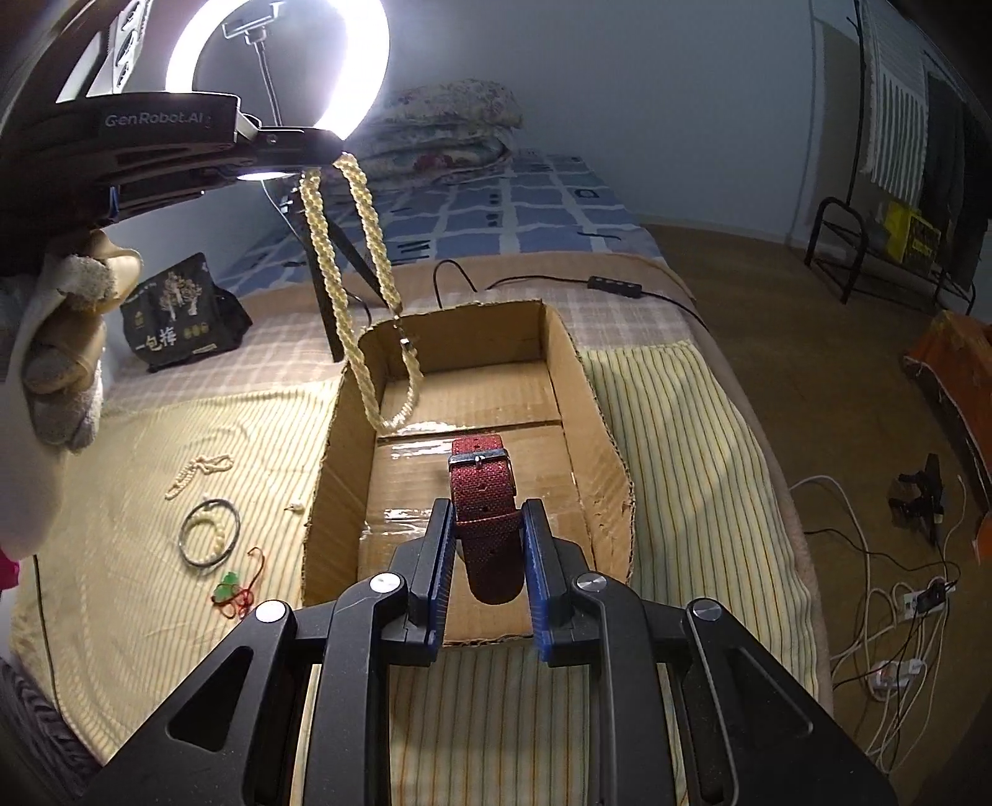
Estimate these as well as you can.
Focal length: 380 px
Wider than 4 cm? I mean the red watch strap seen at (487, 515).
No.
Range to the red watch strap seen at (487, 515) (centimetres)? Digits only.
10.9
